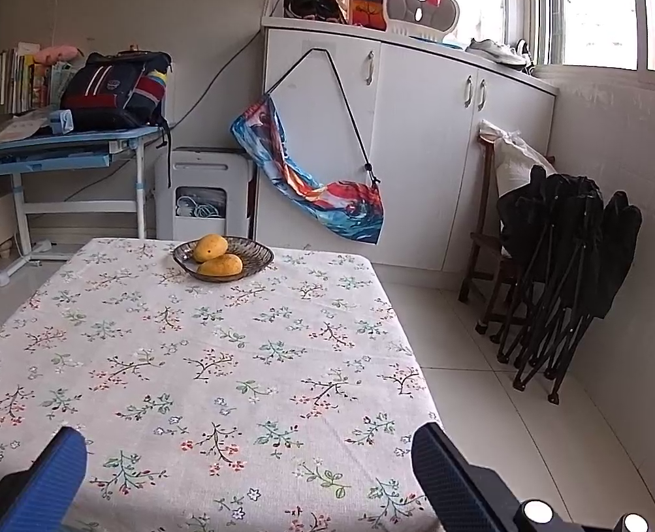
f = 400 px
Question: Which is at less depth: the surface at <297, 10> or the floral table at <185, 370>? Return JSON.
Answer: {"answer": "floral table at <185, 370>"}

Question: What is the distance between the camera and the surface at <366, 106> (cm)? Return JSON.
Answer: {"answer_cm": 137.9}

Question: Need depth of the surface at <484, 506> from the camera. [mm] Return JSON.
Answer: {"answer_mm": 71}

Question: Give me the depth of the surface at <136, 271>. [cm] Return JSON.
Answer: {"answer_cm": 54.3}

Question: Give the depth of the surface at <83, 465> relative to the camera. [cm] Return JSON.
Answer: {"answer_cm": 8.5}

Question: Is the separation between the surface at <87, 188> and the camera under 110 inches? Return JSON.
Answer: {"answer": true}

